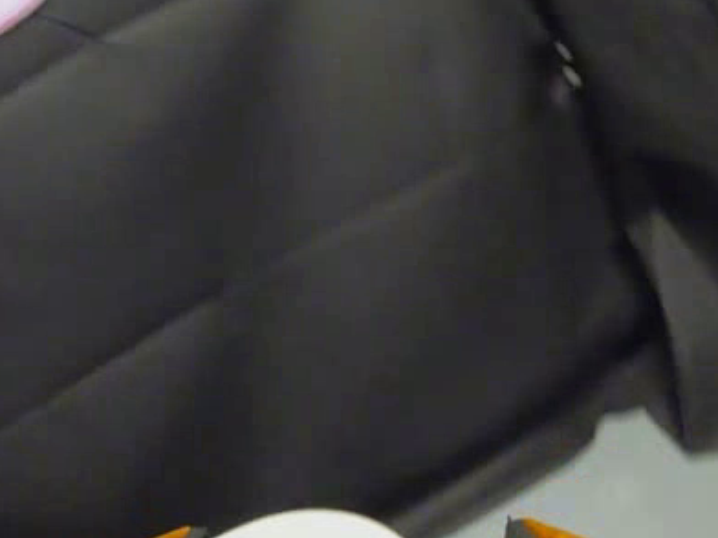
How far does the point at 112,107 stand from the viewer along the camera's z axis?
25.64 inches

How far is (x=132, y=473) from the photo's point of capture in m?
0.78

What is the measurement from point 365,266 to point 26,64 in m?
0.53

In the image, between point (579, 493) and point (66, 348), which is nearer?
point (66, 348)

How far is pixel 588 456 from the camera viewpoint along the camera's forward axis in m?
0.87

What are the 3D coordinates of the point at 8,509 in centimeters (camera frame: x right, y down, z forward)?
(-54.1, 42.0, 74.0)

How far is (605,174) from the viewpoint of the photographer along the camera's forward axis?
84.7cm

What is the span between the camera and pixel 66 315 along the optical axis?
70.3 centimetres

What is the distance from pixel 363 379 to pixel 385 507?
0.28 metres

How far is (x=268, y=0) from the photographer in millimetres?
662

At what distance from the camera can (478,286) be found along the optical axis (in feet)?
2.76

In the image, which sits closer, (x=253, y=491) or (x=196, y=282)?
(x=196, y=282)

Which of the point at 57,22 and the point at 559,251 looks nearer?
the point at 57,22

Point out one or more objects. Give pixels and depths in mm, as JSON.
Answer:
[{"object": "black cloth wall", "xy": [196, 209], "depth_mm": 713}]

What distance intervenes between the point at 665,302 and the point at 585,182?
239mm

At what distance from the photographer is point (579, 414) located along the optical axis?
38.01 inches

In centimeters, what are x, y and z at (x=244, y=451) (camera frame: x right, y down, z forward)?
(-16.5, 30.0, 81.6)

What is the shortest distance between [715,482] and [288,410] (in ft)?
2.07
